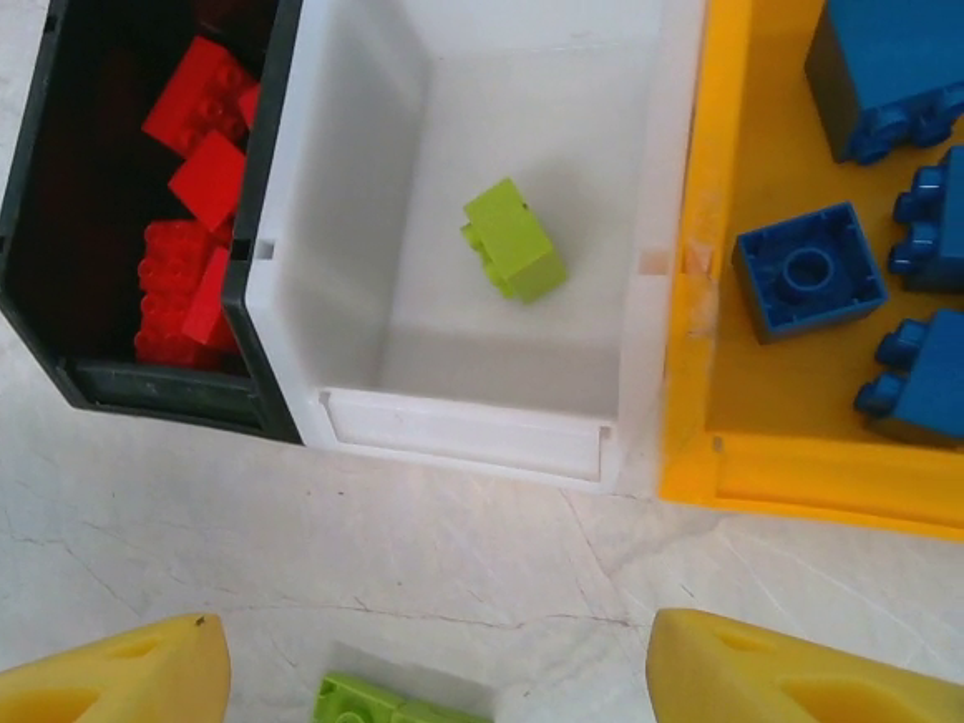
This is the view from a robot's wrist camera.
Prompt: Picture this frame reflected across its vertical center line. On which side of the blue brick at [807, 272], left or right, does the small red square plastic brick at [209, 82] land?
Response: right

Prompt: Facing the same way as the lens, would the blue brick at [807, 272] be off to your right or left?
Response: right

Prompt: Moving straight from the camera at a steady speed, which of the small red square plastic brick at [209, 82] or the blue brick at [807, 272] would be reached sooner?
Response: the blue brick

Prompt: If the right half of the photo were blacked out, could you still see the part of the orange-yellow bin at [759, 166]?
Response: no

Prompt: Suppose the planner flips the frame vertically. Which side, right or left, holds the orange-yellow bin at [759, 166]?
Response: right

